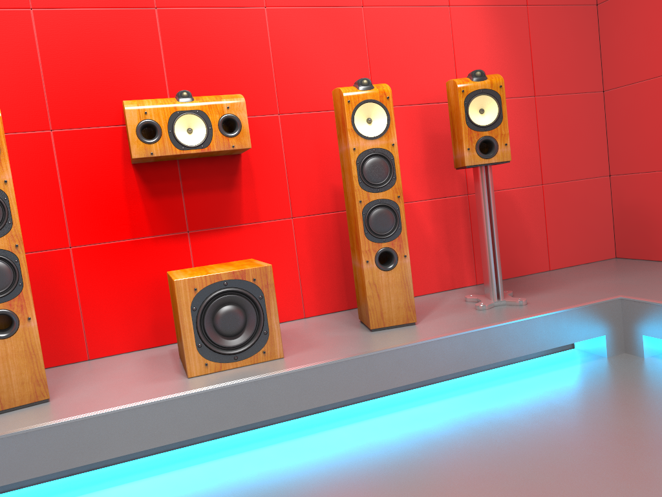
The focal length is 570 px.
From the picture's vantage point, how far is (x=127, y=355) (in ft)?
8.27

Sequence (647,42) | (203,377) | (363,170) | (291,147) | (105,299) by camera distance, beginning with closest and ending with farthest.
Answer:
(203,377) < (363,170) < (105,299) < (291,147) < (647,42)

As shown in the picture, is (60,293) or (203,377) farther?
(60,293)

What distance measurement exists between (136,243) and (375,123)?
1176 millimetres

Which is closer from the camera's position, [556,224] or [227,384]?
[227,384]

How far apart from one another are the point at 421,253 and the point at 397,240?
0.68 meters

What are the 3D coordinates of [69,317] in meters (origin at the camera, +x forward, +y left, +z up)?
(2.48, 1.13, -0.30)

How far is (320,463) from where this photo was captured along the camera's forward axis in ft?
5.98

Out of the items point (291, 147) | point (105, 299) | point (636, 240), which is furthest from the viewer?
point (636, 240)

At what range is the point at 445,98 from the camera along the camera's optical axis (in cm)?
305

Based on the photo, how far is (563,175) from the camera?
333cm

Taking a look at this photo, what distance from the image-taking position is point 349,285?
9.56 ft

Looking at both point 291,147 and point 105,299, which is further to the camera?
point 291,147

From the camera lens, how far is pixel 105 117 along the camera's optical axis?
8.17ft

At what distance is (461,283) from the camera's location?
10.3 feet

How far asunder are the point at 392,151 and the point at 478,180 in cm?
48

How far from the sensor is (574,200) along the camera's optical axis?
3.37 metres

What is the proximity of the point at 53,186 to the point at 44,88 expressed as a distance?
16.1 inches

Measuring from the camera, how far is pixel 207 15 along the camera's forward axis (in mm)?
2614

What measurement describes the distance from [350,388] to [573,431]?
749 mm

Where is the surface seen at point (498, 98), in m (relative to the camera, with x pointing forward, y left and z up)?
(2.49, -0.73, 0.65)

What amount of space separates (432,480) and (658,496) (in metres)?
0.57

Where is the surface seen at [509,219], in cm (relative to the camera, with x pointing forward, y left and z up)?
(322, -100, 17)
